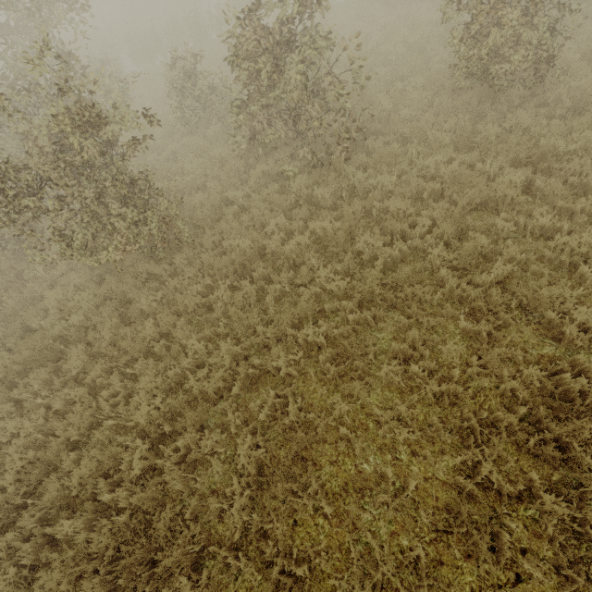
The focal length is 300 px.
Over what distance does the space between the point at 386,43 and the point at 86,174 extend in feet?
37.0

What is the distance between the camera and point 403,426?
12.8ft

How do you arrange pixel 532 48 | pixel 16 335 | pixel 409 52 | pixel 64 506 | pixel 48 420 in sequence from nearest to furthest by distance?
pixel 64 506 < pixel 48 420 < pixel 532 48 < pixel 16 335 < pixel 409 52

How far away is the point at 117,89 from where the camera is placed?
9.14 meters

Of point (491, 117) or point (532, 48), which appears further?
point (491, 117)

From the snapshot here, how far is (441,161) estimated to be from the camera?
282 inches

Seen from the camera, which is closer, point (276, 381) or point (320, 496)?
point (320, 496)

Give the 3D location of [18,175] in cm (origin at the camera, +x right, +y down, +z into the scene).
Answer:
(-487, -212, 519)

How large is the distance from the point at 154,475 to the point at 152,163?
32.0 feet

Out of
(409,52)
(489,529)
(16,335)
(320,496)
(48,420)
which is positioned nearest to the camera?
(489,529)

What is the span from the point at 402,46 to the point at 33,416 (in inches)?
579

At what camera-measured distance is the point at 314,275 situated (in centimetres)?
599

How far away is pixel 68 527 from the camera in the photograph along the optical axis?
4.31 metres

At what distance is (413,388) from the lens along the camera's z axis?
4.49m

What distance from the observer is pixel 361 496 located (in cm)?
390

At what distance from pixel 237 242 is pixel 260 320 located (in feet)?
6.34

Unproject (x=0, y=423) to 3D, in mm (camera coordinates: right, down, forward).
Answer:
(-5554, 2390, 5562)

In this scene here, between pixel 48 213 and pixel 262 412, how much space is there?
5.41 metres

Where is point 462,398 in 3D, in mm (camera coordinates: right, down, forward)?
(2399, 1469, 4254)

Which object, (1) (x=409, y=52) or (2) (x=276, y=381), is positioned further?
(1) (x=409, y=52)

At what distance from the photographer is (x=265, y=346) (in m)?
5.54

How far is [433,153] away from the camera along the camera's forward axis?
6.94 m

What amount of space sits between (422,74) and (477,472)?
1113cm
